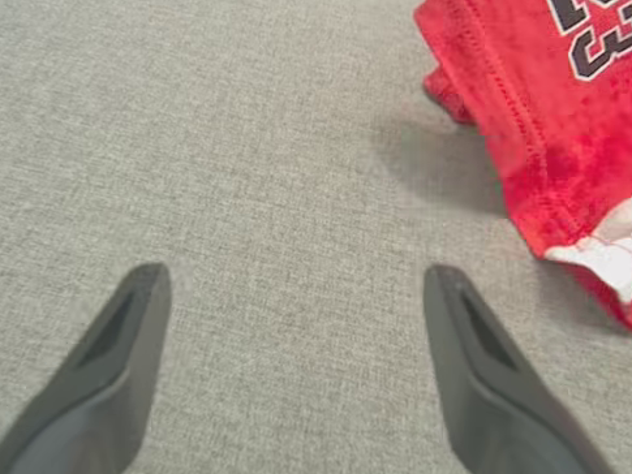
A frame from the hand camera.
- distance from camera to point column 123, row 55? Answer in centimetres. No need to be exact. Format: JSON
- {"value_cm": 27}
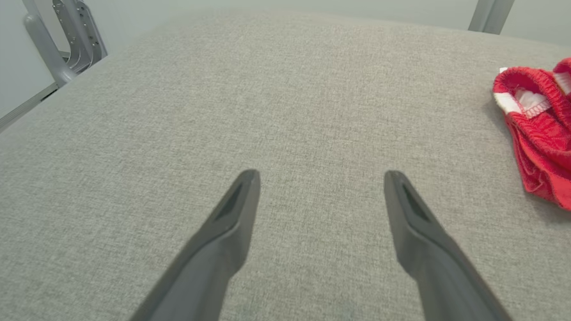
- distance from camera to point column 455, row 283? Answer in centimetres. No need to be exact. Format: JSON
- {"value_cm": 6}
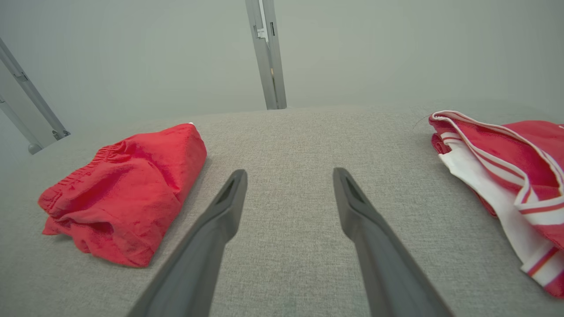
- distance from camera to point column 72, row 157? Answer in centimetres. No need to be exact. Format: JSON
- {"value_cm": 39}
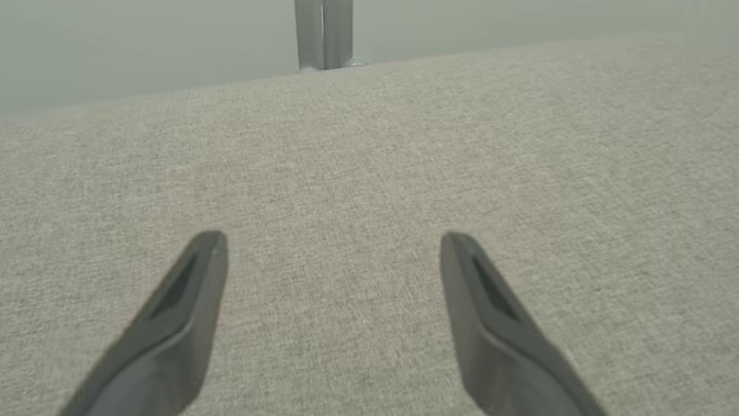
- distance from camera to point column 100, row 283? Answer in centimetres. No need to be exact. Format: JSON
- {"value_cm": 19}
